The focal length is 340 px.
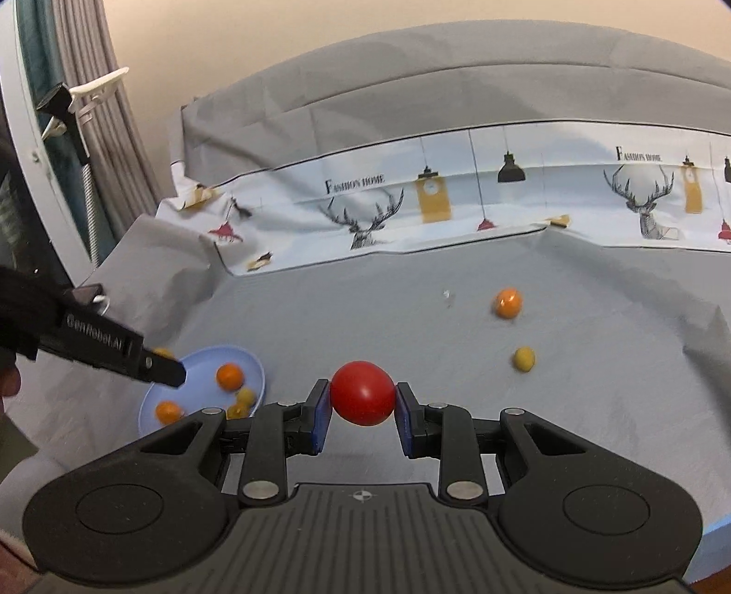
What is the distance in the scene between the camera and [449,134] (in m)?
0.61

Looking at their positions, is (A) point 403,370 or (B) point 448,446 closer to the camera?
(B) point 448,446

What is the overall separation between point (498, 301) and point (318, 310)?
28.1 centimetres

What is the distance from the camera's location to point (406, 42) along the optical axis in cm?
55.4

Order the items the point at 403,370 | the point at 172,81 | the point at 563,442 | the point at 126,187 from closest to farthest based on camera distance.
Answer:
the point at 563,442 < the point at 403,370 < the point at 172,81 < the point at 126,187

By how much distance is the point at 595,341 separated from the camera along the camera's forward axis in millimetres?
369

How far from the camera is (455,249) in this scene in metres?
0.60

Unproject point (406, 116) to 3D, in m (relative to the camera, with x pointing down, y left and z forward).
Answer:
(-0.357, -0.080, 0.619)

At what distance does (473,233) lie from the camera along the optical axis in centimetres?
62.6

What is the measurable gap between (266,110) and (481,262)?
1.849ft

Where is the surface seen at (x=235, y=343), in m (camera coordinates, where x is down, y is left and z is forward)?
(0.074, 0.210, 0.528)

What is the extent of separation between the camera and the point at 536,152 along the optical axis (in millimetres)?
571

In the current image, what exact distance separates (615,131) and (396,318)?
0.58 metres

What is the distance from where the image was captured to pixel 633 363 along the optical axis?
0.32m

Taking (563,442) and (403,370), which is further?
(403,370)

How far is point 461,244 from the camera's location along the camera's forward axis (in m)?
0.61

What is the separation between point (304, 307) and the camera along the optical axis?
0.57m

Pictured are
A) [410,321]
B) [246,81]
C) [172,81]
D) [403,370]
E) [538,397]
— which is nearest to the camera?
[538,397]

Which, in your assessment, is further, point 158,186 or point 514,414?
point 158,186

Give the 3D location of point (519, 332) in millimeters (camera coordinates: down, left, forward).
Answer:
(45, -201, 421)

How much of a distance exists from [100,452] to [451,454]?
49.1 centimetres

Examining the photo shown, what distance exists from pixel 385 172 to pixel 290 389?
0.47m

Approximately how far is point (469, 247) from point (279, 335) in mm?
357
